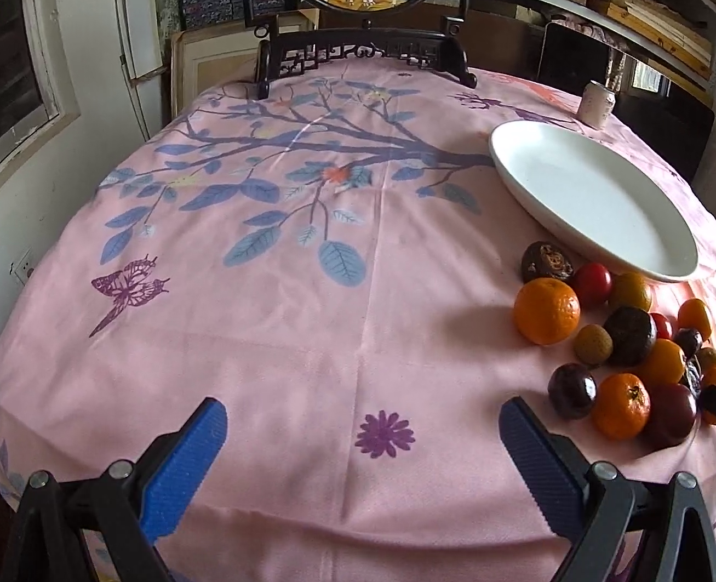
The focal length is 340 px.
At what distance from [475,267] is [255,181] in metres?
0.200

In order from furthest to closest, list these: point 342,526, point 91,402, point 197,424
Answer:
1. point 91,402
2. point 342,526
3. point 197,424

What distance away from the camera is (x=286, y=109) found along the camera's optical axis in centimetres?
40.0

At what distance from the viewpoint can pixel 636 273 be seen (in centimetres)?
18.2

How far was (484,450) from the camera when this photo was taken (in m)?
0.139

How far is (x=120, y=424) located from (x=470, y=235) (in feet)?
0.846

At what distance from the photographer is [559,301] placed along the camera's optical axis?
0.527 feet

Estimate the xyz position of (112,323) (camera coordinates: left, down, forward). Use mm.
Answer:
(161, 20, 177)

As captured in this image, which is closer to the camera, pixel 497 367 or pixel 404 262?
pixel 497 367

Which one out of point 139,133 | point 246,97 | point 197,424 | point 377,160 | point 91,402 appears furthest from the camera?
point 139,133

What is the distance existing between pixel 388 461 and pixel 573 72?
1.440m

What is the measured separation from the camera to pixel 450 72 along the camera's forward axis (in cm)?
56.2

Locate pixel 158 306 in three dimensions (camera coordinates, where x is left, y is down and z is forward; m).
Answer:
(0.128, 0.009, 0.189)

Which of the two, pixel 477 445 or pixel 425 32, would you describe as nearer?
pixel 477 445

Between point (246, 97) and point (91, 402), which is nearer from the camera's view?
point (91, 402)

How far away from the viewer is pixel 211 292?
19.7 cm

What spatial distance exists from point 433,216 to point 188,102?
4.732ft

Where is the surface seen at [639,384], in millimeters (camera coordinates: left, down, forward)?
(-154, 50, 131)

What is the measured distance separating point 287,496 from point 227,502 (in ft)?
0.092

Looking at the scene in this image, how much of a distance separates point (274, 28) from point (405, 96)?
253 mm

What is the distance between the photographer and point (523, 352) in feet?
0.582

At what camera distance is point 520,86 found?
0.573 metres

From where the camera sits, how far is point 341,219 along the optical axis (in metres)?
0.244
